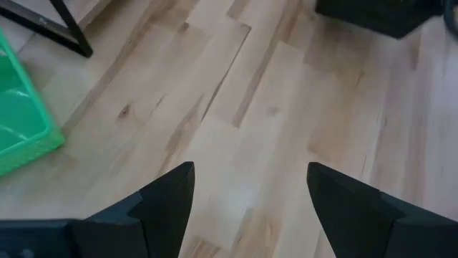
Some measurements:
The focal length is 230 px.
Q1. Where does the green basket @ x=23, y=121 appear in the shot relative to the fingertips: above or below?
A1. above

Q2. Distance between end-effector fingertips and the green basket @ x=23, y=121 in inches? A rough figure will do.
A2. 11

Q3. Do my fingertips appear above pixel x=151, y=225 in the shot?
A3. yes

